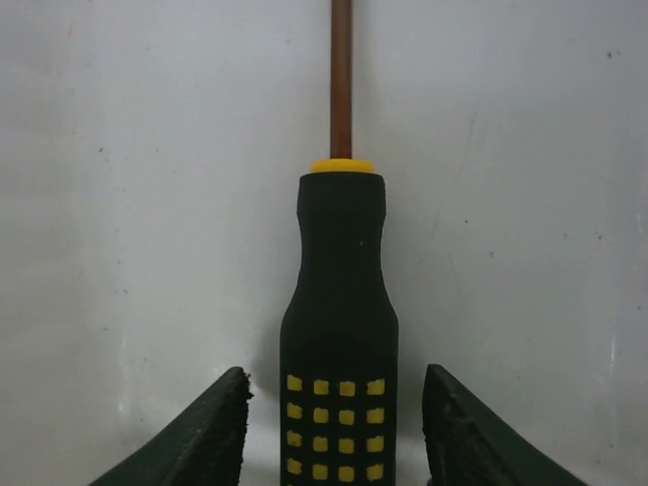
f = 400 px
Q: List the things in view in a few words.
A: screwdriver, two gripper fingers, white surface
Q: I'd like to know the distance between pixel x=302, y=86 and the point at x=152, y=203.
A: 49 mm
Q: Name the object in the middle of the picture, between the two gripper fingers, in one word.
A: screwdriver
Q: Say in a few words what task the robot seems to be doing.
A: picking up a screwdriver
